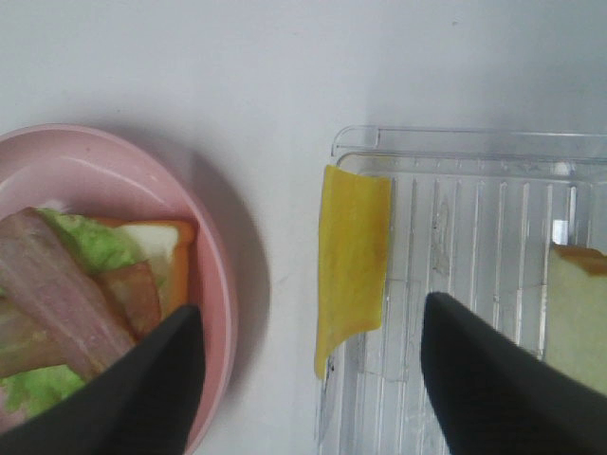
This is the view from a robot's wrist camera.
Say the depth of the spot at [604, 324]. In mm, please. 183 mm.
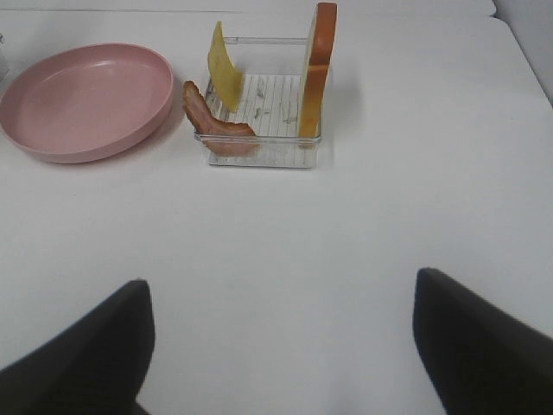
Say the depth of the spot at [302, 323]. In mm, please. 362 mm.
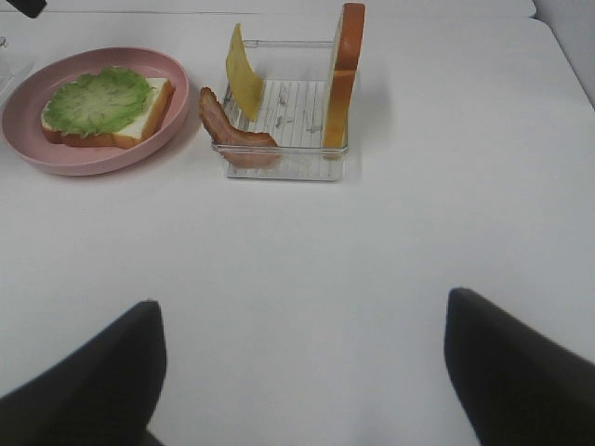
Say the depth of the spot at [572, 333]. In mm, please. 363 mm.
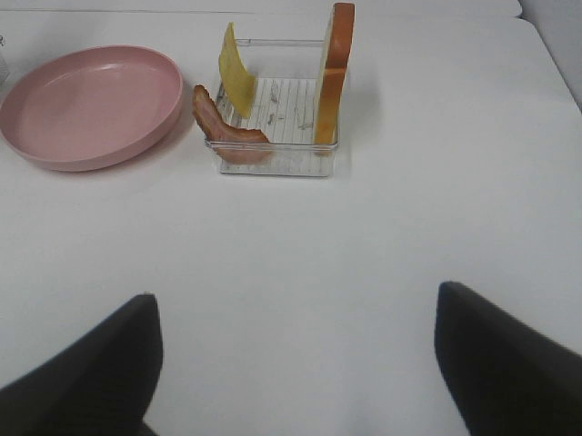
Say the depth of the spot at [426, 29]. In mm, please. 649 mm.
